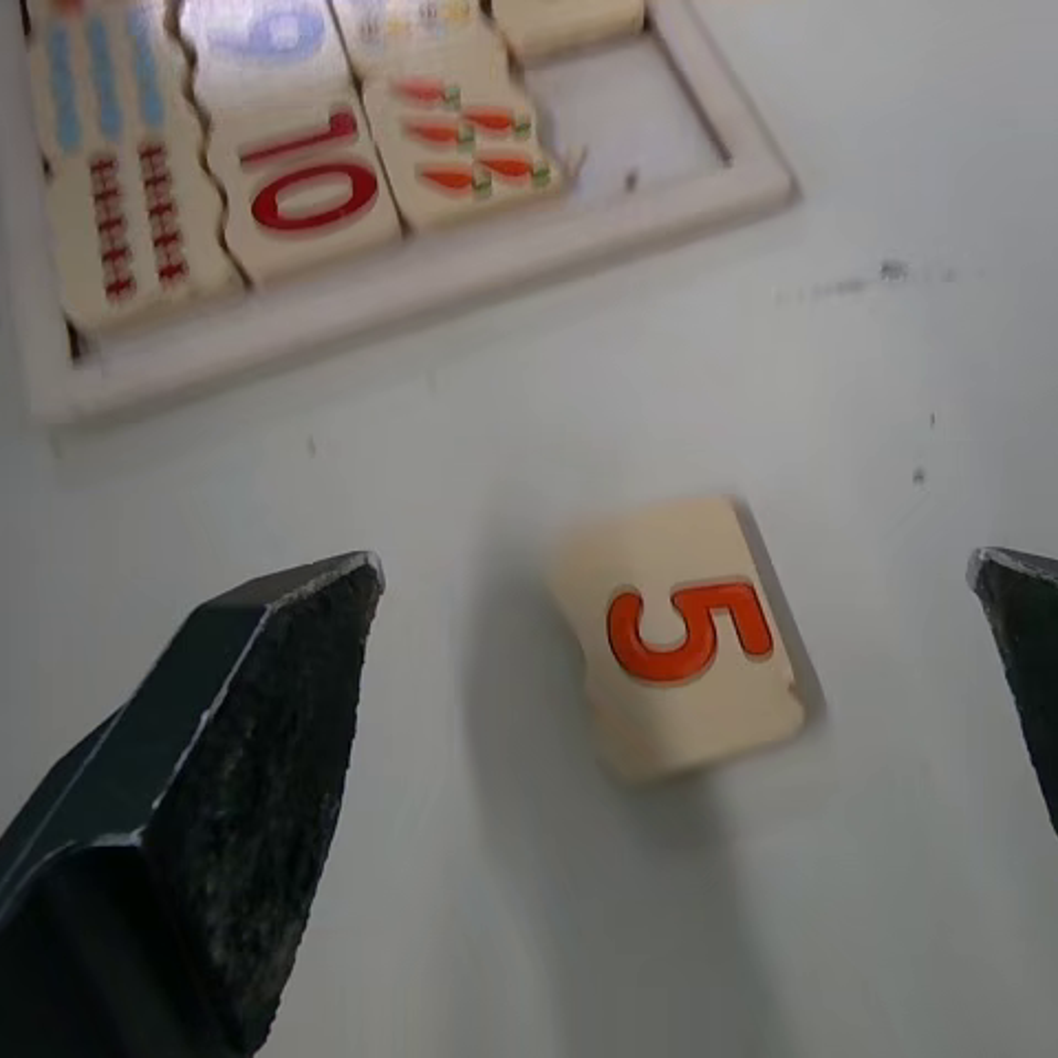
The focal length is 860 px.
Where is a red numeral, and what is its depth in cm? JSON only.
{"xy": [679, 662], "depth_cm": 11.4}
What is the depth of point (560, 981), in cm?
10.3
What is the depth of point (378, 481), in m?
0.13
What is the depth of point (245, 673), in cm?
6.8
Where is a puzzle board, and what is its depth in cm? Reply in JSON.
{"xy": [651, 137], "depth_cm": 15.1}
